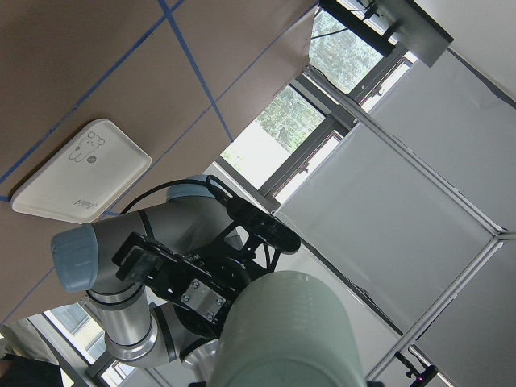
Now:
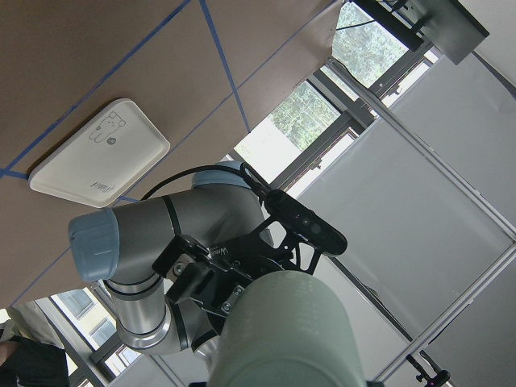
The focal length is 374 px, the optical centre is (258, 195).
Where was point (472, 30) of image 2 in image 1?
[437, 36]
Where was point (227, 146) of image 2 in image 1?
[211, 156]
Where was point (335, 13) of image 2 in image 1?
[309, 23]
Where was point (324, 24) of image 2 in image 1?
[298, 35]
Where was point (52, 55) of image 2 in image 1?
[26, 83]
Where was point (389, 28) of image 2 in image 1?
[362, 35]
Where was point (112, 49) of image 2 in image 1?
[86, 74]
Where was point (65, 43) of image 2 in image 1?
[39, 72]
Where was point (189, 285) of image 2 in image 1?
moved
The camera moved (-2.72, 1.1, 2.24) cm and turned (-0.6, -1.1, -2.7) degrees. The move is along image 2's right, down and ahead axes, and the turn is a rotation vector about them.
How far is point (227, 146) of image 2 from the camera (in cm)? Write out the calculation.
In image 1: (211, 156)
Lens distortion: small
Without the rotation = (211, 156) rotated by (0.6, 1.1, 2.7) degrees = (220, 150)
Parallax in x = 220 − 227 = -7 px, too small to triangulate
Depth ≈ 128.7 cm
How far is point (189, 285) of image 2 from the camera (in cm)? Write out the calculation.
In image 1: it moved, so can't triangulate
Depth ≈ 22.9 cm
